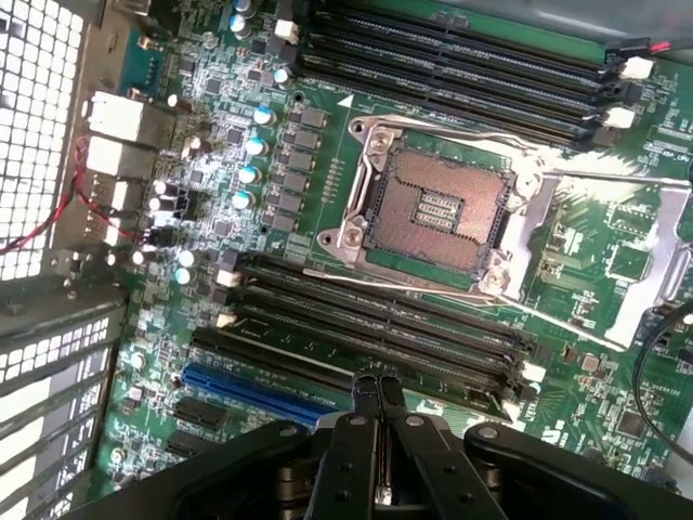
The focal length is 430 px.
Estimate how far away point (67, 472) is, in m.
0.221
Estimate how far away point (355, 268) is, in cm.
20.8
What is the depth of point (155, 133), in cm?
20.0
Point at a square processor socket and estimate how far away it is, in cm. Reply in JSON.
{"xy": [439, 206], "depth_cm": 20.2}
